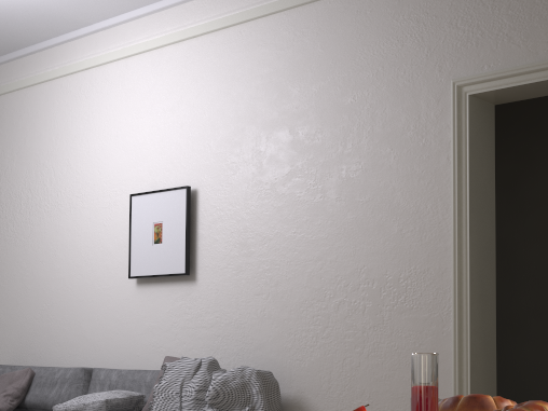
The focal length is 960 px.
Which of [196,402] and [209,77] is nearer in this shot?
[196,402]

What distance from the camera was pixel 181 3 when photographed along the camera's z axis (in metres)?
6.50

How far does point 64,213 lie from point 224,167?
1.69 metres

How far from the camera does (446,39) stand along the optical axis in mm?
5056

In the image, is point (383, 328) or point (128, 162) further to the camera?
point (128, 162)

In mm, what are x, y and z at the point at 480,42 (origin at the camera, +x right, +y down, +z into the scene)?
(1049, -823, 4912)

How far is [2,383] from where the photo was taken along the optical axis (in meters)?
6.70

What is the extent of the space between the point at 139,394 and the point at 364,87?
2.24m

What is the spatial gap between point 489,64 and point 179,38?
236cm

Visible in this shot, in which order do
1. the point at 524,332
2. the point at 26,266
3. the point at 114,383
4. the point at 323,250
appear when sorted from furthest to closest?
the point at 524,332
the point at 26,266
the point at 114,383
the point at 323,250

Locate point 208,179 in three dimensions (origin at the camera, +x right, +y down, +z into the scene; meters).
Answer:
(-0.42, -0.16, 6.15)

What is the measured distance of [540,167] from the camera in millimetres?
8278

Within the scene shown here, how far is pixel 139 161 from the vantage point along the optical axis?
6637 millimetres

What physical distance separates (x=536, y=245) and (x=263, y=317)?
3443mm

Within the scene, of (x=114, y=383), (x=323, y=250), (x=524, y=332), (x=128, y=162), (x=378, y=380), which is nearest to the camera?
(x=378, y=380)

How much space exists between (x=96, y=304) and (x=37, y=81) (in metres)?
1.89

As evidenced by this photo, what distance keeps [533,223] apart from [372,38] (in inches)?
138

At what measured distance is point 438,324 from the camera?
16.0 feet

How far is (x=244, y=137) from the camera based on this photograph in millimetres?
5979

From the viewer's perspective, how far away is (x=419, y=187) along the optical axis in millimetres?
5058

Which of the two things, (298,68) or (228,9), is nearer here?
(298,68)

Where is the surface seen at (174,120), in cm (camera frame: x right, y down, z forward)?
(-66, -56, 644)

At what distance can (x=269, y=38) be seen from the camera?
5.93 metres
